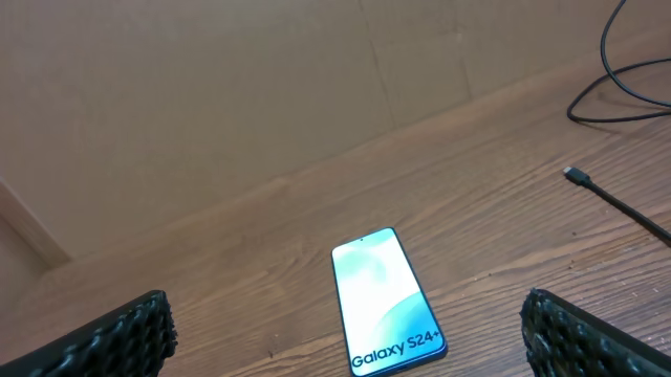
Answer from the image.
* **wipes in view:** Nope.
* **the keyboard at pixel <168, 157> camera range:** Not in view.
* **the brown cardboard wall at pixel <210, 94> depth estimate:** 22.1 in.
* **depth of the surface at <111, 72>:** 20.8 in.
